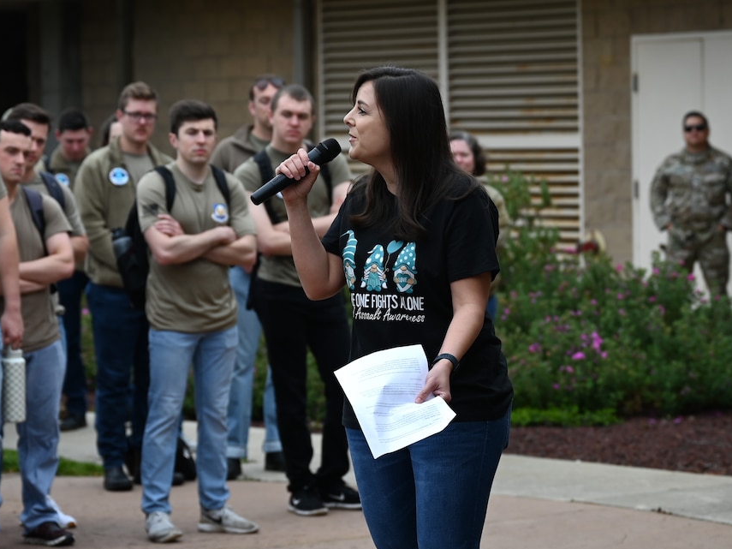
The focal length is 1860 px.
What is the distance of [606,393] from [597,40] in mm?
5988

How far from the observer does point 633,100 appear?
57.5 ft

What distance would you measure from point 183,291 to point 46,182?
1141 millimetres

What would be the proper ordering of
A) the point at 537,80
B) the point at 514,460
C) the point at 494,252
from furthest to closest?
the point at 537,80 > the point at 514,460 > the point at 494,252

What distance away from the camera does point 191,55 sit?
21299mm

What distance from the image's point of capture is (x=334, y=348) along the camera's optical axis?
953 centimetres

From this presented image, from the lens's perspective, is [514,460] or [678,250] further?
[678,250]

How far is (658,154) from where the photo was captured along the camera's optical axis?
17.3 meters

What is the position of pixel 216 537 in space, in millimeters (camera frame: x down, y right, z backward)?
(1289, -734, -9119)

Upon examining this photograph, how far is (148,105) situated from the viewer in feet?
34.2

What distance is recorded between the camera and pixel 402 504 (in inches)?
201

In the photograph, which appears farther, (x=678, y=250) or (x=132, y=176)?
(x=678, y=250)

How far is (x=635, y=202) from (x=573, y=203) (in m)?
0.83

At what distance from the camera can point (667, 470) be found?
10.7 m

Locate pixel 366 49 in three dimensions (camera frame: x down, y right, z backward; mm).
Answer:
(-2399, 12, -19911)

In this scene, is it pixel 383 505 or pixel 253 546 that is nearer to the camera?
pixel 383 505

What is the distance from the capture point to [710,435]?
12.0m

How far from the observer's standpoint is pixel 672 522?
9.10m

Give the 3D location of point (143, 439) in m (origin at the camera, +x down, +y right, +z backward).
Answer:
(0.84, -1.12, -9.43)

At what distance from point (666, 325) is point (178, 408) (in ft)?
17.7

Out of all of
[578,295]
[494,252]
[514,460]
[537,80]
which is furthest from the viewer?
[537,80]

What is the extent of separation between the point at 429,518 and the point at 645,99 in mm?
12874

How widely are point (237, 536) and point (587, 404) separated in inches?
169
